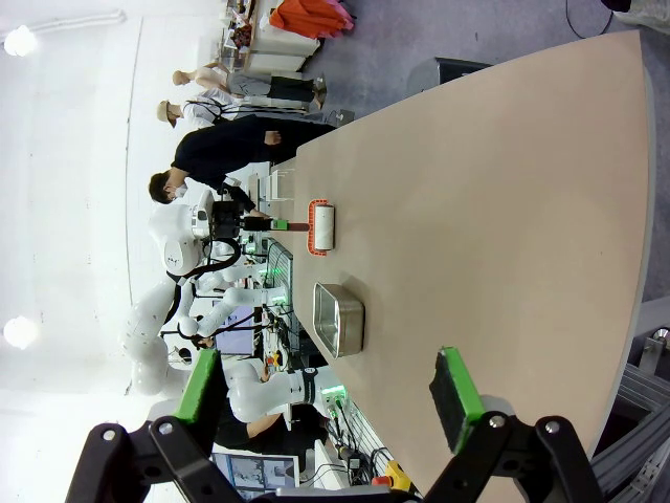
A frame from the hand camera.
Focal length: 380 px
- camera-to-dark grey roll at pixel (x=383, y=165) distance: can't see any dark grey roll
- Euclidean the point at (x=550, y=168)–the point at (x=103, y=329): 5.492 m
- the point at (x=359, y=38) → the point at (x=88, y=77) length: 3.632 m
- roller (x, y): (x=322, y=227)
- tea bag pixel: no tea bag in view
